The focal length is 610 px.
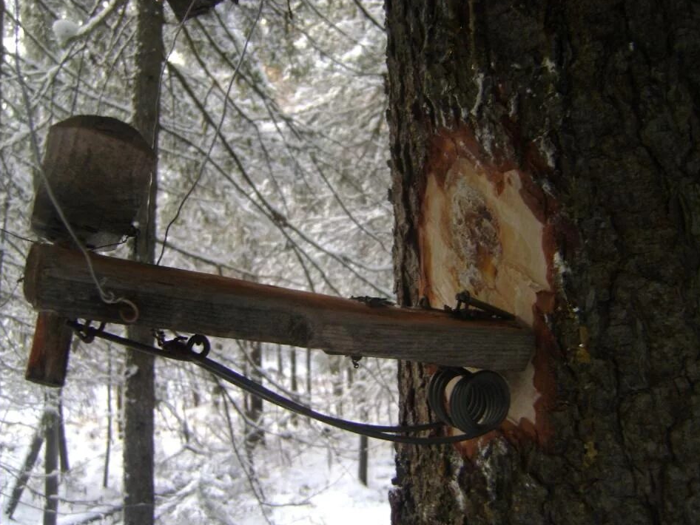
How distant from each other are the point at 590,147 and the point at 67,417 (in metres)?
9.00

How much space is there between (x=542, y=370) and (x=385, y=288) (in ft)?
18.6

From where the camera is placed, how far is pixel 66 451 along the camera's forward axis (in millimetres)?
12937

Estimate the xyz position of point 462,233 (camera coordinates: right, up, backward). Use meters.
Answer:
(0.25, 0.06, -1.36)

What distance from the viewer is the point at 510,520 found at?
122 centimetres

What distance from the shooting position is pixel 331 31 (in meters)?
8.65

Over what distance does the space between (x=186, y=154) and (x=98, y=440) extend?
52.6ft

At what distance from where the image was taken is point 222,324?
1.05m

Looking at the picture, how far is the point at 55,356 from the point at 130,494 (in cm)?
438

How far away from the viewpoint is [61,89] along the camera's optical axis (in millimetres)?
5157

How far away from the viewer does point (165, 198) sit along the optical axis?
26.3ft

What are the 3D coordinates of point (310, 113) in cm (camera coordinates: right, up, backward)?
(-62, 233, -955)

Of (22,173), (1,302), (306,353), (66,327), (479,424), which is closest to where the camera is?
(66,327)

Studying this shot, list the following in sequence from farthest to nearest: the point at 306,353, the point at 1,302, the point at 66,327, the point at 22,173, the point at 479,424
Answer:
the point at 306,353 → the point at 22,173 → the point at 1,302 → the point at 479,424 → the point at 66,327

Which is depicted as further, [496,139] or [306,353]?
[306,353]

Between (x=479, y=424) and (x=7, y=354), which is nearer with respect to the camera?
(x=479, y=424)

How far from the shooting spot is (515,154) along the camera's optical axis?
121cm

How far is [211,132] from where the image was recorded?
228 inches

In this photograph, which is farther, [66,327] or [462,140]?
[462,140]

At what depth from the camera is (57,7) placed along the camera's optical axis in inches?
242

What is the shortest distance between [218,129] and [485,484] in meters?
0.98

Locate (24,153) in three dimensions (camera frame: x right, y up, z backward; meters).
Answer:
(-3.22, 1.08, -6.00)

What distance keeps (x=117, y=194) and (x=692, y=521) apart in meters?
1.17
